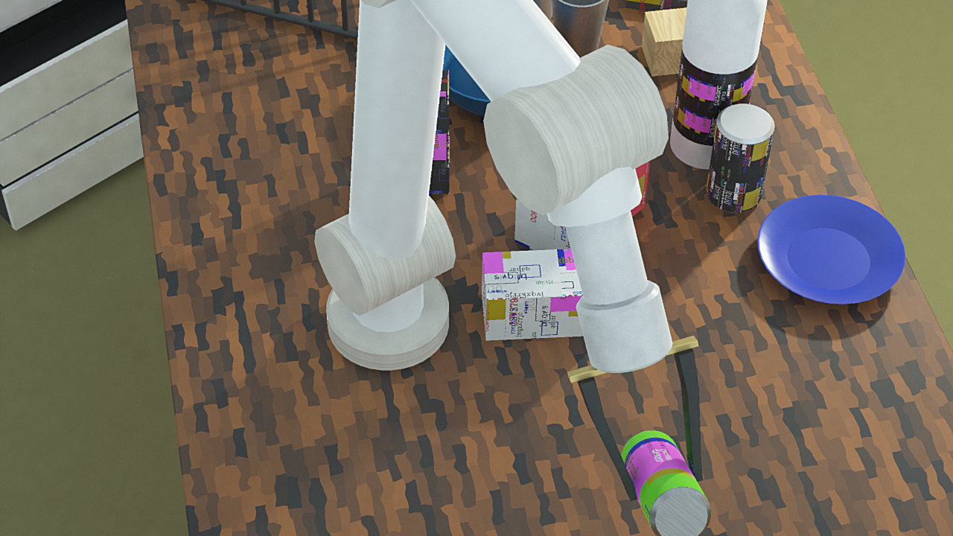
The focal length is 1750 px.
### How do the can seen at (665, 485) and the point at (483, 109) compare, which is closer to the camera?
the can seen at (665, 485)

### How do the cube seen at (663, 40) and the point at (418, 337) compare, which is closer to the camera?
the point at (418, 337)

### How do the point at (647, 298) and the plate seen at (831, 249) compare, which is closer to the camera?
the point at (647, 298)

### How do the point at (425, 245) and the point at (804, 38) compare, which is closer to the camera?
the point at (425, 245)

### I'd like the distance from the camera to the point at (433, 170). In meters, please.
2.05 meters

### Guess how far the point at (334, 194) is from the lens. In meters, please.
2.08 meters

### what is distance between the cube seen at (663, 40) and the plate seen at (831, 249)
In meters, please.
0.35 meters

